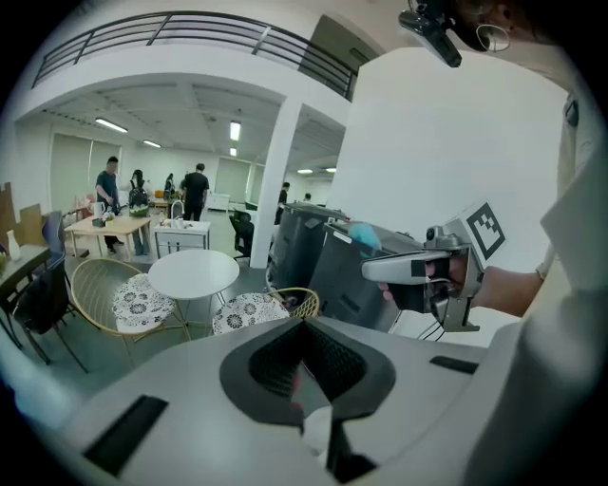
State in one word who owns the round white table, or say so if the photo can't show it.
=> Unknown
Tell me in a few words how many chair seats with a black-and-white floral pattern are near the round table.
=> Two seats
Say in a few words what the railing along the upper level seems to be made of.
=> Dark painted metal
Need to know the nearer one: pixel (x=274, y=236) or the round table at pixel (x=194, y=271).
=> the round table at pixel (x=194, y=271)
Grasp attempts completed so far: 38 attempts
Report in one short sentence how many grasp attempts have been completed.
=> 38 grasp attempts have been completed.
